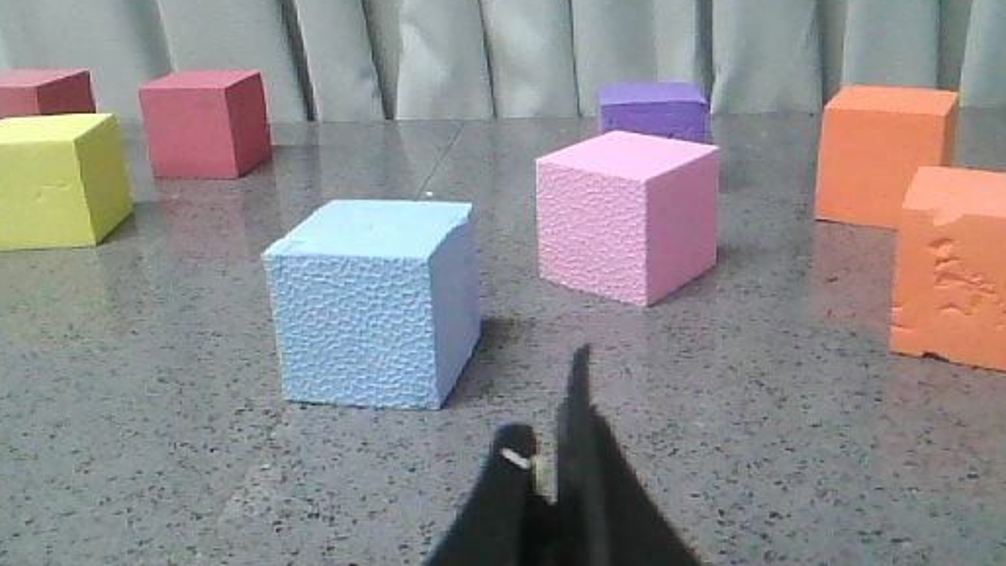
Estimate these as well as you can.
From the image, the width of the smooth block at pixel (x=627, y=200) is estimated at 8.4cm.
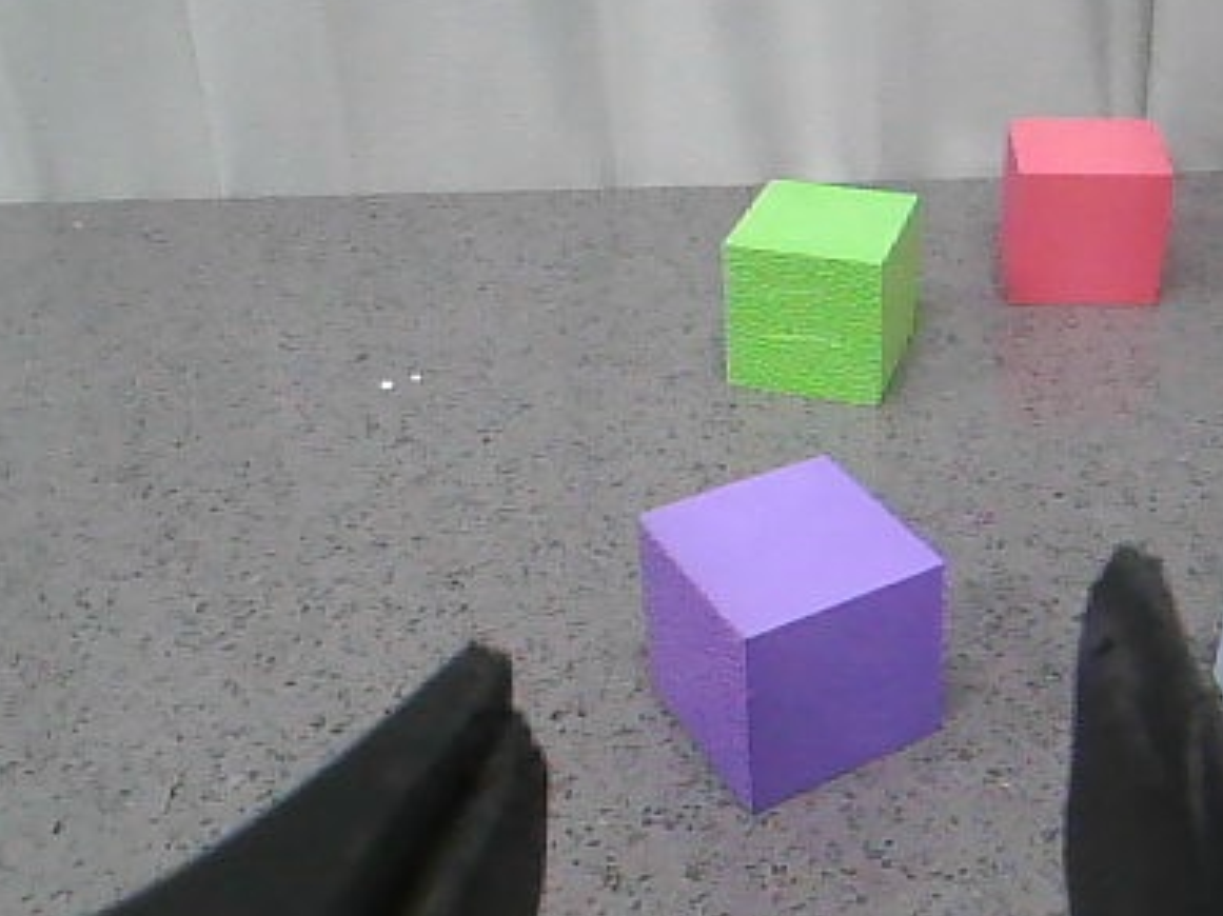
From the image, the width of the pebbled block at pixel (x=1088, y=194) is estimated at 6.6cm.
